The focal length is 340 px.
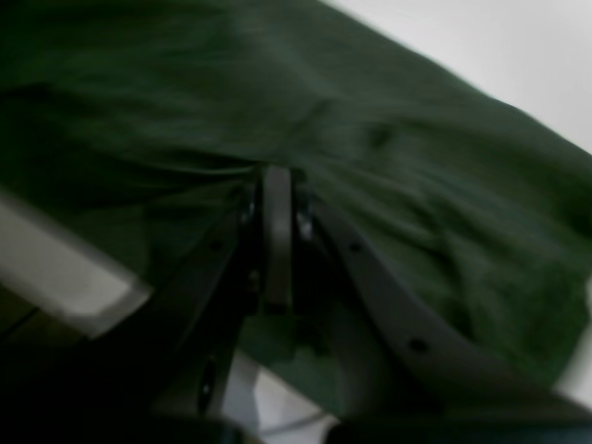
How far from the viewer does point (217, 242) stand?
0.083 meters

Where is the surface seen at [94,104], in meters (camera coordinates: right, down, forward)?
(-0.101, -0.059, 0.165)

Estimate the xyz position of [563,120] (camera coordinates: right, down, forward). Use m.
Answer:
(0.140, -0.053, 0.181)

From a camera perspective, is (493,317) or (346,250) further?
(493,317)

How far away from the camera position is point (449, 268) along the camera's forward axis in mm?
172

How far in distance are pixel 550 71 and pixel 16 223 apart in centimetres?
30.4

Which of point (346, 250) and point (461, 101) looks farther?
point (461, 101)

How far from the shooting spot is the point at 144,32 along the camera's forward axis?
0.550 ft

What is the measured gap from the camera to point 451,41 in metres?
0.177

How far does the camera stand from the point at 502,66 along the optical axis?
178mm

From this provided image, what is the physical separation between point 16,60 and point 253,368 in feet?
0.676

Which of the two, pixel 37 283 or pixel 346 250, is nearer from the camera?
pixel 346 250

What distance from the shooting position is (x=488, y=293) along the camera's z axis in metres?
0.174

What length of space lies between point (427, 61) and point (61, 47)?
0.614ft

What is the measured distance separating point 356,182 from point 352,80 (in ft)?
0.169

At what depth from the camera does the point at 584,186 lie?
0.603ft

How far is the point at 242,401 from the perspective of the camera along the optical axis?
19.6 centimetres

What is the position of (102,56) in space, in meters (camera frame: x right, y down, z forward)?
(-0.098, -0.084, 0.166)

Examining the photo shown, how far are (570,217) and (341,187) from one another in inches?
4.78

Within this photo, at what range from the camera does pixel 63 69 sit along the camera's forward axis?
6.48 inches

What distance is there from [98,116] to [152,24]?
0.176 feet
